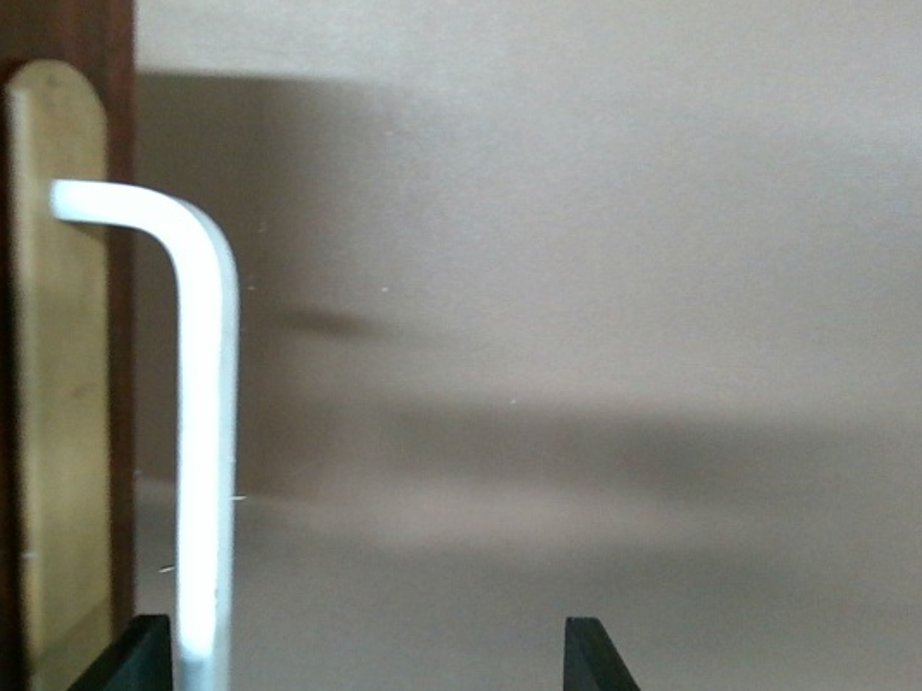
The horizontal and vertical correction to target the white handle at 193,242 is 0.030 m left and 0.091 m up.
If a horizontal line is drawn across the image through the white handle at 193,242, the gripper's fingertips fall below it.
